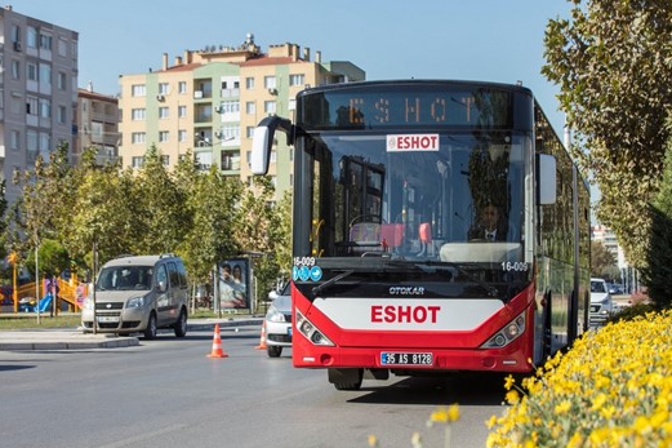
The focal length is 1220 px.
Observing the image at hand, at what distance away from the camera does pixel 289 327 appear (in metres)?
22.5

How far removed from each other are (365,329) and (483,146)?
2.35m

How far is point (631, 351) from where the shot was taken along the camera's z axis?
8.24 metres

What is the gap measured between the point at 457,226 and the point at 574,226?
9607 millimetres

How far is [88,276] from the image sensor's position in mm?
62119

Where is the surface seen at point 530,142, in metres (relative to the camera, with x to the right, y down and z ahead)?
(2.12, -0.88, 13.22)

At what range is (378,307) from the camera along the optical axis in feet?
42.7

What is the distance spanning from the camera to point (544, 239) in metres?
14.4

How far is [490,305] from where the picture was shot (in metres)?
12.8

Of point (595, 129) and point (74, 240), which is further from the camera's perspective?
point (74, 240)

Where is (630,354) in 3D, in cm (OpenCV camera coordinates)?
(199, 88, 821)

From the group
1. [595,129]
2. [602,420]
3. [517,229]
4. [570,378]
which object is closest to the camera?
[602,420]

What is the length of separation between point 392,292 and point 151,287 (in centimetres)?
2084

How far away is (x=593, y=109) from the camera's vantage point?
21.8m

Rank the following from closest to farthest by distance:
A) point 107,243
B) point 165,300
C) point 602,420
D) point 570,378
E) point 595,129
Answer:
point 602,420 → point 570,378 → point 595,129 → point 165,300 → point 107,243

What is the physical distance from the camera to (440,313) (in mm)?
12902

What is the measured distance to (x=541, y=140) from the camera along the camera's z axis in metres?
14.3

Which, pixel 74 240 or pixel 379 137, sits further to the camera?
pixel 74 240

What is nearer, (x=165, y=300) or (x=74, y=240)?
(x=165, y=300)

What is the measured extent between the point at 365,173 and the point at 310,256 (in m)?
1.09

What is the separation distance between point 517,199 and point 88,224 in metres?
28.5

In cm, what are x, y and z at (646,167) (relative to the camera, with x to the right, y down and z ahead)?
(607, -111, 2371)

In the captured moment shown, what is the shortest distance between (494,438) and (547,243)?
31.3 feet
